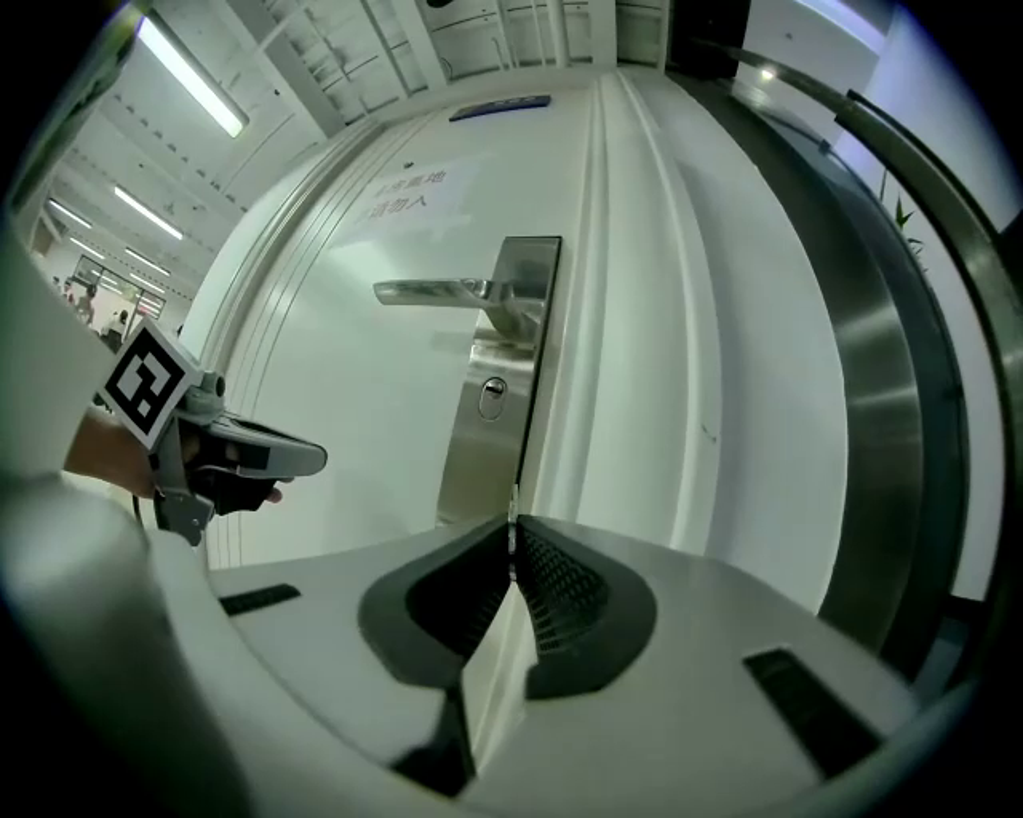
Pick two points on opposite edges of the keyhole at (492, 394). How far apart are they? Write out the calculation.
Physical size ~ 4.0 cm
Edge pixels: (487, 419), (497, 377)
Size in pixels = sqrt((497 - 487)**2 + (419 - 377)**2) = 43 px
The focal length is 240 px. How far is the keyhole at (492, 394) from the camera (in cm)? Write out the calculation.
Depth = focal length * physical size / size in pixels = 240 * 4.0 / 43 = 22.3 cm
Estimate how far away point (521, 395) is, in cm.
21.6
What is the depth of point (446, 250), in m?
0.291
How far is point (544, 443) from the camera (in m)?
0.202
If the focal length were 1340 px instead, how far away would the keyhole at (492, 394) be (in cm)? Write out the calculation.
Depth = focal length * physical size / size in pixels = 1340 * 4.0 / 43 = 124.7 cm
